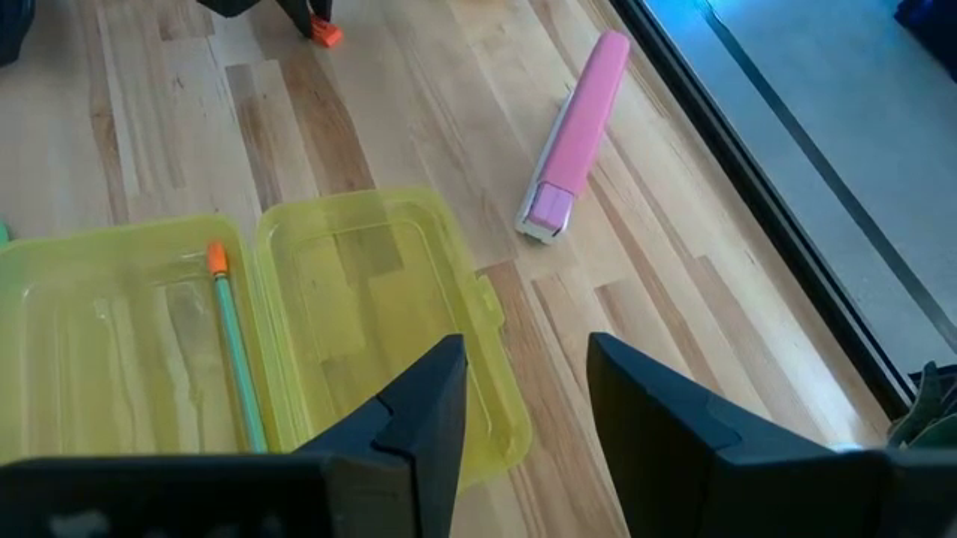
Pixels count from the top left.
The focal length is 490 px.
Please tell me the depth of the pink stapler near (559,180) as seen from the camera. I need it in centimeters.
Depth: 36.4 centimeters.
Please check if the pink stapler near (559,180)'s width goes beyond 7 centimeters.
No.
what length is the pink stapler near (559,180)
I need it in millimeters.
About 185 millimeters.
